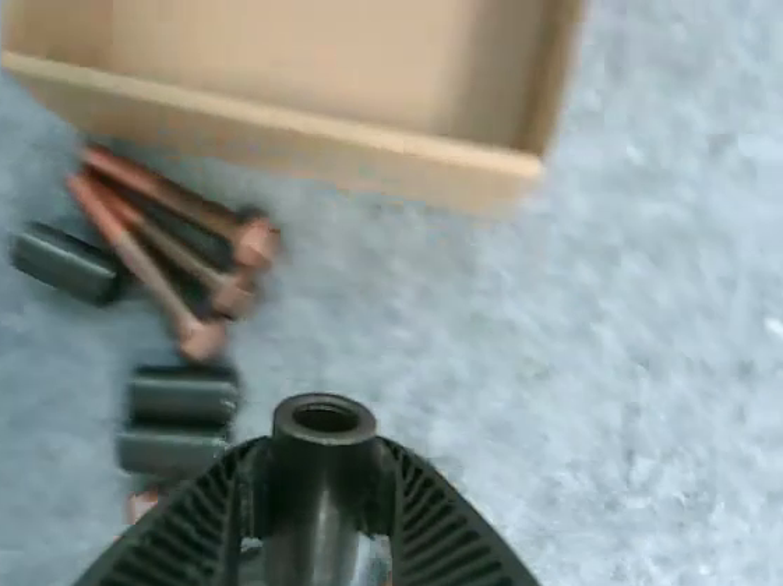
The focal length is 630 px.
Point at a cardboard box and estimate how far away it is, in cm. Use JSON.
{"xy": [307, 131], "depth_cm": 16.8}
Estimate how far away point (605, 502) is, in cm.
20.9
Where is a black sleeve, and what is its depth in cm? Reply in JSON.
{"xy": [318, 519], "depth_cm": 11.6}
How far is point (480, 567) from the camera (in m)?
0.090
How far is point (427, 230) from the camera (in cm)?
21.5
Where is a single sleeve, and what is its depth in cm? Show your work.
Position in the image: (64, 263)
Edge pixels: (57, 288), (81, 240)
Span in the image = sqrt((81 - 57)^2 + (288 - 240)^2) = 54 px
Real span: about 1.7 cm
Distance from the camera = focal length * real span / span in the image = 630 * 1.7 / 54 = 19.8 cm
